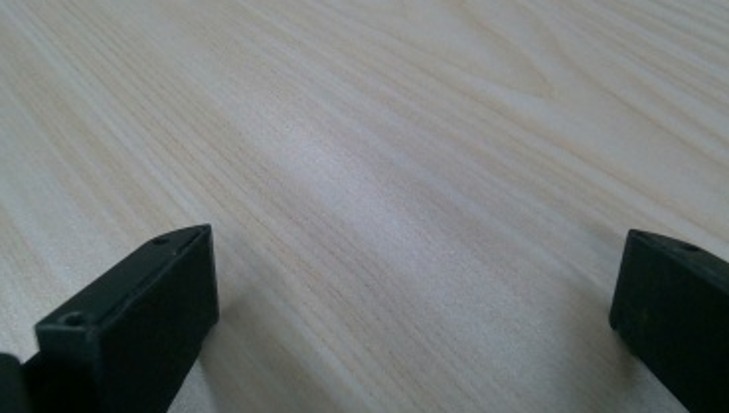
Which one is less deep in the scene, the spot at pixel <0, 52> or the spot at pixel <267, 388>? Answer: The spot at pixel <267, 388>, I think.
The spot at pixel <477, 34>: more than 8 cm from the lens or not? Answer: yep
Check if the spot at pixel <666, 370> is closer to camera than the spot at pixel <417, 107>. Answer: yep
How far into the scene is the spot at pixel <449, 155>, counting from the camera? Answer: About 12 cm from the camera.
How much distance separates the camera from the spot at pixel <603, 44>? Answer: Estimated at 14 cm.
